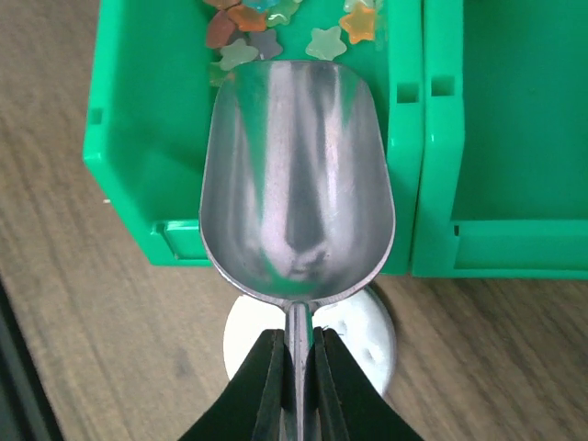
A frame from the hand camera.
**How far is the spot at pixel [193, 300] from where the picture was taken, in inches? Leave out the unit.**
7.9

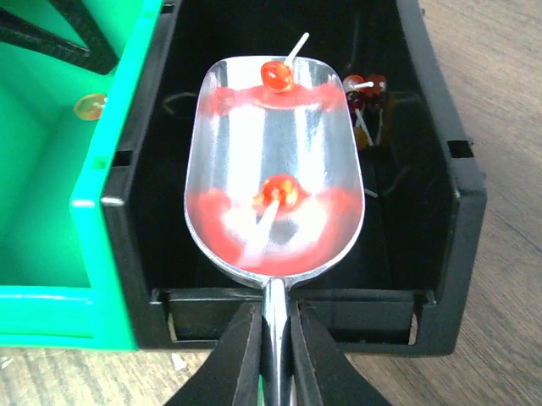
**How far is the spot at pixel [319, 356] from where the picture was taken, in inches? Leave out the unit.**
2.4

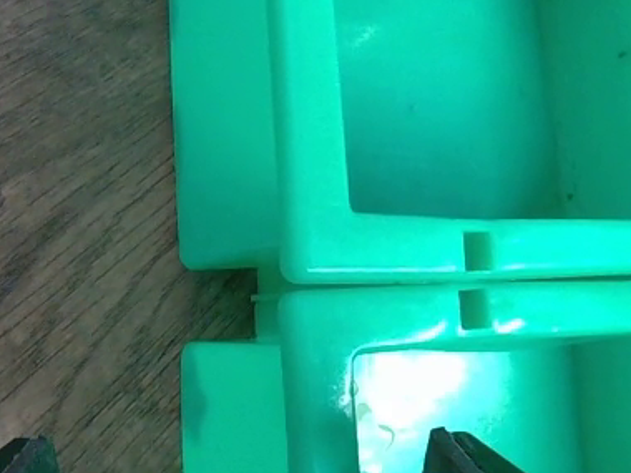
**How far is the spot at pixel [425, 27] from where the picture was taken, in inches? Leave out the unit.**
8.7

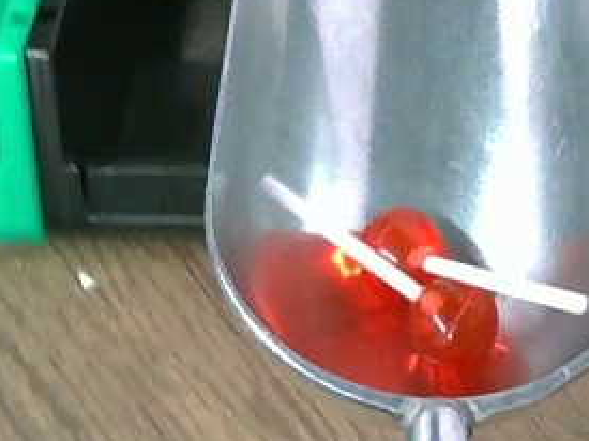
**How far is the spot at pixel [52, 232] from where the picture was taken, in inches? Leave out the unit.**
12.5

